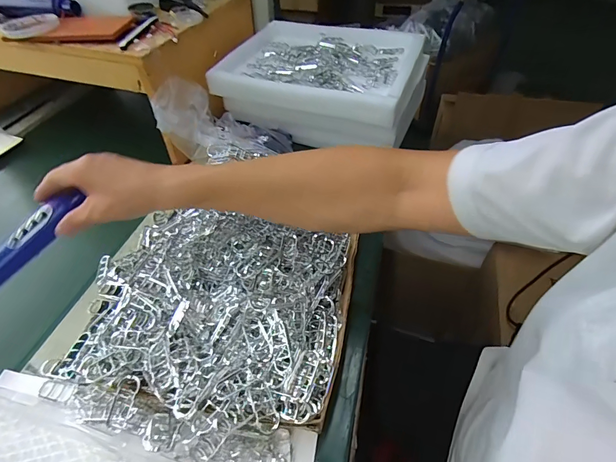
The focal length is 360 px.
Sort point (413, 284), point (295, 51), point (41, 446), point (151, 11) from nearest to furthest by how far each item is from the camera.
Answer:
point (41, 446), point (151, 11), point (295, 51), point (413, 284)

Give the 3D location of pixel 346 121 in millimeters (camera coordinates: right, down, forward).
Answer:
(66, -190, 621)

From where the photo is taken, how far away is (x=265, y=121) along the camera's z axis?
710 mm

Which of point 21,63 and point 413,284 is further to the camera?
point 413,284

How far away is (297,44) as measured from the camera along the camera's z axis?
78.8 centimetres

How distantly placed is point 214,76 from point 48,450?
58.0cm

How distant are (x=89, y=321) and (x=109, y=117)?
1.636 feet

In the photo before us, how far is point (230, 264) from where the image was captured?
433 millimetres

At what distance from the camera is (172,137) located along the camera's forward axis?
0.612 m

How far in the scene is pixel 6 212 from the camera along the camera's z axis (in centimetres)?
80.7

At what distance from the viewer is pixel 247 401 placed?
13.69 inches

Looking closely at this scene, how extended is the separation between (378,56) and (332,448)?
2.243 ft

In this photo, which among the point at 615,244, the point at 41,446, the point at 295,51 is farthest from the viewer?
the point at 295,51

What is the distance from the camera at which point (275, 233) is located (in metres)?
0.459

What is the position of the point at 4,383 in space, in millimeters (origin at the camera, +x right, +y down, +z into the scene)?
(-341, 172, 403)

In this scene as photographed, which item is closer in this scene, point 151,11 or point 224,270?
point 224,270

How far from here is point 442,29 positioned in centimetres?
174.4

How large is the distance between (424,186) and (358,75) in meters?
0.420

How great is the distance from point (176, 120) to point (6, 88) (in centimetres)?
51.0

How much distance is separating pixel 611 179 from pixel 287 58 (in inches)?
25.62

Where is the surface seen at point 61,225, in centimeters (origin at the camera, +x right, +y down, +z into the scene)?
(-26.1, -0.6, 38.1)

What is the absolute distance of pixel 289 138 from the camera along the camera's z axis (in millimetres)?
725
